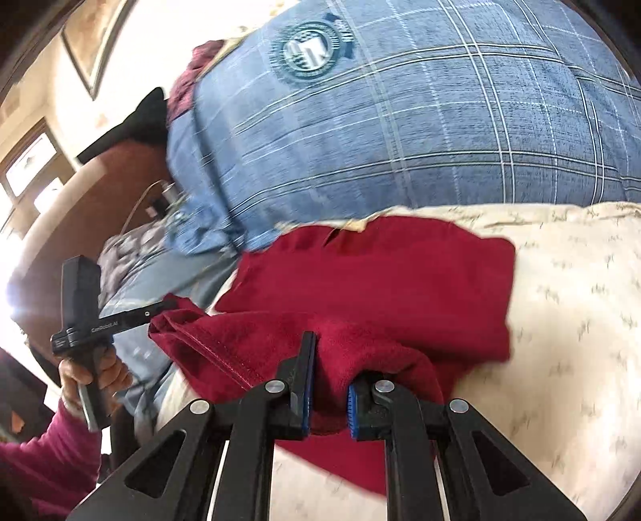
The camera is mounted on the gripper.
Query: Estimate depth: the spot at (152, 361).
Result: 0.369 m
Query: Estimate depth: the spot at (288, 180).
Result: 0.411 m
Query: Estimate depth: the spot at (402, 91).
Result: 0.254 m
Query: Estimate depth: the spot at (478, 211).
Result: 0.275 m
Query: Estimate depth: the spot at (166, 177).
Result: 0.591 m
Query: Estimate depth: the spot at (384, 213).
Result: 0.357 m
